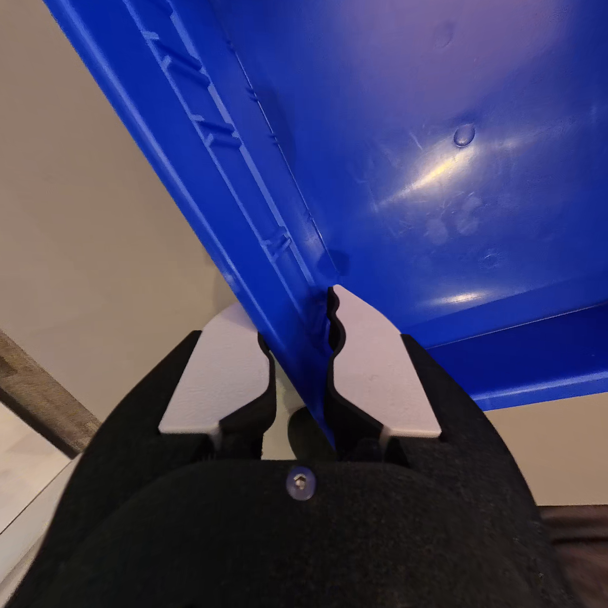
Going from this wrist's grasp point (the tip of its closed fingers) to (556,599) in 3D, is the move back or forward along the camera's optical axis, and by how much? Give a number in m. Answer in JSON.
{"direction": "back", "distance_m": 0.105}

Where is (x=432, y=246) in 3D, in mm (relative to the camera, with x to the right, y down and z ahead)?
(81, -37, 162)

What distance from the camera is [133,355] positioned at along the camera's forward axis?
10.36 inches

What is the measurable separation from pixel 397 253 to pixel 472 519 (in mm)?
145

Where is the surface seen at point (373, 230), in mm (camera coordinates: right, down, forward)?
(44, -47, 162)

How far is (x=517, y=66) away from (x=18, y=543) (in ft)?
8.555

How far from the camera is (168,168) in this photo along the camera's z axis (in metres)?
0.072

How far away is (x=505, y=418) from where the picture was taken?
0.222m

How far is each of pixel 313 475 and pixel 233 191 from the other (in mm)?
93

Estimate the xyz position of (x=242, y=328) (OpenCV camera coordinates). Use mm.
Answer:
(-23, 9, 95)

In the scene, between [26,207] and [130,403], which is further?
[26,207]

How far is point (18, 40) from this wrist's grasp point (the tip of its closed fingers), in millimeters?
222

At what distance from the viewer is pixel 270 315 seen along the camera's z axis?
0.315 ft

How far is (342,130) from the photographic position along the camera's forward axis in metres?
0.140

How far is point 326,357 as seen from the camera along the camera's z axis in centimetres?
13.5

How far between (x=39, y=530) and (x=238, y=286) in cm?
242.0

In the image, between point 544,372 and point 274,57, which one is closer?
point 274,57

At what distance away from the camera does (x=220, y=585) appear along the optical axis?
38mm

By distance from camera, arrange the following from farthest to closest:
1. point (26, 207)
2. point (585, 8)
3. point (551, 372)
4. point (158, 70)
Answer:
point (26, 207) → point (551, 372) → point (585, 8) → point (158, 70)

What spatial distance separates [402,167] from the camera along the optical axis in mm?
144

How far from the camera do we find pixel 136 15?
2.99 inches

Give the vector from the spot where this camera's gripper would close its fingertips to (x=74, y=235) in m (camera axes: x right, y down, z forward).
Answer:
(-0.185, -0.048, 0.062)

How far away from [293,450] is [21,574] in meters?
2.439

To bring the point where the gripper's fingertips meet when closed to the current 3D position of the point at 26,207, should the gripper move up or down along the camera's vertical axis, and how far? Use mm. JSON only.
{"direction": "up", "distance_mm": 68}

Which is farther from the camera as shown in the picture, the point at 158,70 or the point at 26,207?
the point at 26,207

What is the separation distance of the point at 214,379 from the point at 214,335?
2.1 centimetres

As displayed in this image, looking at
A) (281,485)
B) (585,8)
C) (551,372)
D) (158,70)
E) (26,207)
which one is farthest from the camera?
(26,207)
